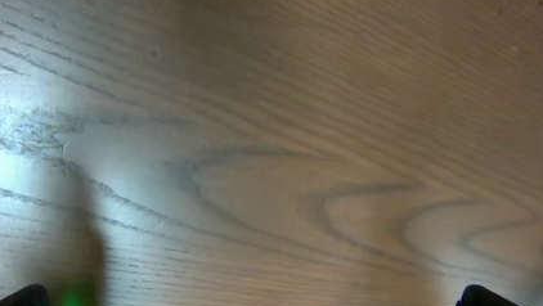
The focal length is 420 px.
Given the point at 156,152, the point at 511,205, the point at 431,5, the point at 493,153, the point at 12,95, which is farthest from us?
the point at 511,205

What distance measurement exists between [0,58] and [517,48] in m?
0.357

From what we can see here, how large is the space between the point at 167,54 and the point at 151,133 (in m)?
0.049

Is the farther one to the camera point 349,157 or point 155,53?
point 349,157

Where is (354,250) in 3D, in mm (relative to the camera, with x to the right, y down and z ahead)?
(74, 87, 375)

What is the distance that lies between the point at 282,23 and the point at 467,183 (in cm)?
24.5

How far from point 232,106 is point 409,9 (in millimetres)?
135

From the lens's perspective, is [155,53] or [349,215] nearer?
[155,53]

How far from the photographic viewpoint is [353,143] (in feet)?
1.041

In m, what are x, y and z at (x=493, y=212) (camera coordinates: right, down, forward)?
(0.223, 0.060, 0.428)

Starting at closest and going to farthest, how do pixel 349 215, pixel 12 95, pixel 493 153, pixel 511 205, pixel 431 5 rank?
pixel 12 95 → pixel 431 5 → pixel 349 215 → pixel 493 153 → pixel 511 205

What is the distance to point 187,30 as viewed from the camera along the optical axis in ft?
0.765

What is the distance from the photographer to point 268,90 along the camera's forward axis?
0.886 ft

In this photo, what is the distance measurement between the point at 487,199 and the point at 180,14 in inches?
13.39

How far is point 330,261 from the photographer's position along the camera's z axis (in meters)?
0.370

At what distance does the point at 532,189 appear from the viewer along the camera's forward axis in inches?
17.08

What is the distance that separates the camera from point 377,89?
30.3 centimetres

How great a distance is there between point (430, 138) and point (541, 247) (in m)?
0.269

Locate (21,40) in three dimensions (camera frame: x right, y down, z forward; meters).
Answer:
(-0.126, -0.057, 0.204)

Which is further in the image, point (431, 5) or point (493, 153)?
point (493, 153)

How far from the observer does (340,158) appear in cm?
32.0

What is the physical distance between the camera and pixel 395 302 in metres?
0.440

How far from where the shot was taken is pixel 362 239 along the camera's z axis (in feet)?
1.223
